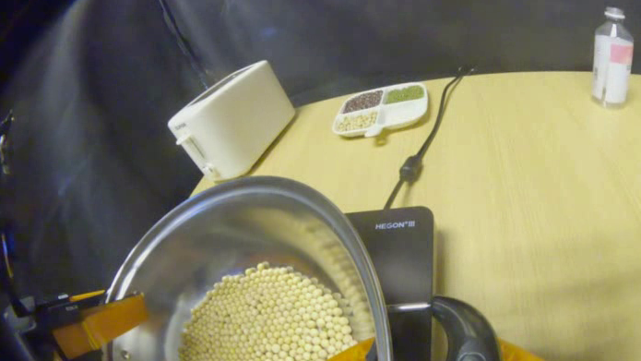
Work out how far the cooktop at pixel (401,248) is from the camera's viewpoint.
Looks like 0.205 m.
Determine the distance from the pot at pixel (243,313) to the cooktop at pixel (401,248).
approx 0.144 m
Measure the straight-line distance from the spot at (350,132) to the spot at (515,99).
That's roughly 0.270 m.
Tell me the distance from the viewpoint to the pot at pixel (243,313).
It's roughly 0.218 m from the lens.
